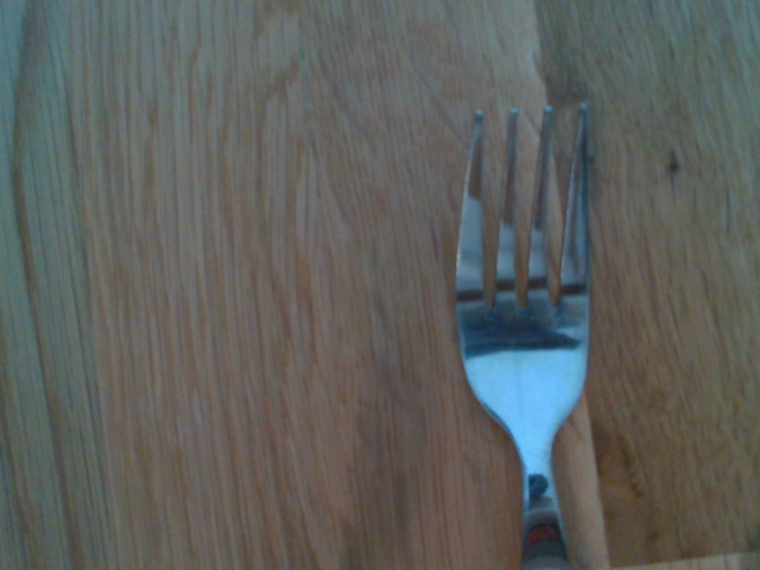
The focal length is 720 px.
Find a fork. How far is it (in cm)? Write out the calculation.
Pixel: (524, 347)
Edges: (460, 337), (587, 337)
Apparent span = 587 − 460 = 127 px
Physical span ≈ 2.6 cm
Distance = focal length × physical span / apparent span = 720 × 2.6 / 127 = 14.7 cm
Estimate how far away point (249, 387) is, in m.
0.154
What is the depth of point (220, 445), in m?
0.154
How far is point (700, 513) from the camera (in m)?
0.150
